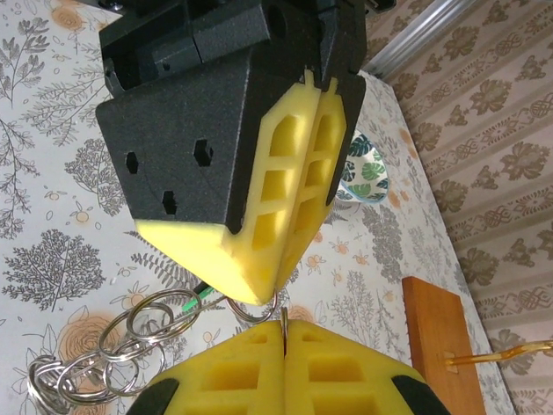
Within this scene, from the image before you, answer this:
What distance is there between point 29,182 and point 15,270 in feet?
0.231

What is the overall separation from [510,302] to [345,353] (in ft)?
2.045

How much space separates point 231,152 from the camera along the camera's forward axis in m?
0.067

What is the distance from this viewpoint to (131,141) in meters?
0.087

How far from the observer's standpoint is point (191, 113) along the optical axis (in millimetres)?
72

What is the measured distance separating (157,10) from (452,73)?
0.755 metres

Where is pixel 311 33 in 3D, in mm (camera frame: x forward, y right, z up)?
(78, 8, 40)

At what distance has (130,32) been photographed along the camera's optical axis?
89 mm

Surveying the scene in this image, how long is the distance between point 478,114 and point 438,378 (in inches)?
18.83

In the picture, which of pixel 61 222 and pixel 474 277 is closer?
pixel 61 222

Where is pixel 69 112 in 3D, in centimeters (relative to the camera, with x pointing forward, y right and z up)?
(30.9, -18.8, 8.6)

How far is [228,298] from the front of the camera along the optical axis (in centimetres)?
31.7

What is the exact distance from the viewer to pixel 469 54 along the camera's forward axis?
2.188 ft

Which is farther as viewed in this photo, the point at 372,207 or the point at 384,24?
the point at 384,24

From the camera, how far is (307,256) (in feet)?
1.328

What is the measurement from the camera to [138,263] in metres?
0.288

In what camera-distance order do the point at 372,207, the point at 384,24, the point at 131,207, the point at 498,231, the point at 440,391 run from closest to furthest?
the point at 131,207 < the point at 440,391 < the point at 372,207 < the point at 498,231 < the point at 384,24

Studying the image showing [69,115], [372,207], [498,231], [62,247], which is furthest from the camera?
[498,231]

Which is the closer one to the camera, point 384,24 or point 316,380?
point 316,380

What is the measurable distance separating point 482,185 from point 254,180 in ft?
2.170

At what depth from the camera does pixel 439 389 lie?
413 millimetres

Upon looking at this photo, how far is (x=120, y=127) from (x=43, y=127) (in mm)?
260

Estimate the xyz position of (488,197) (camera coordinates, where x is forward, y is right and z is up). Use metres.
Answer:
(0.605, 0.378, 0.018)
